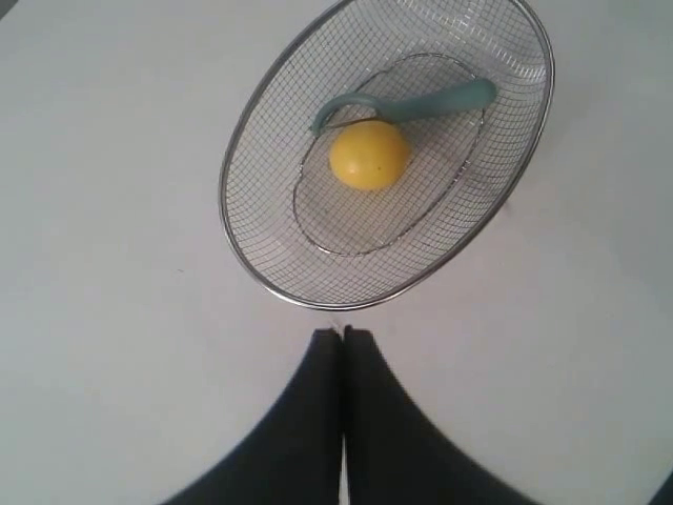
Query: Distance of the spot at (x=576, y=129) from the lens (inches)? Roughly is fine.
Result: about 17 inches
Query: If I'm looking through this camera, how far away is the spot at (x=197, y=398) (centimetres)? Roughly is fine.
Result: about 45 centimetres
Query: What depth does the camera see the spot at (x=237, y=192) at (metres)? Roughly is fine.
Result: about 0.43 metres
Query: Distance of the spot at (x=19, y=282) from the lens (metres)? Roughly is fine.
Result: about 0.51 metres
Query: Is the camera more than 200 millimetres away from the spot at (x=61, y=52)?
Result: yes
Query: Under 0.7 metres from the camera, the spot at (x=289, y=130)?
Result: yes
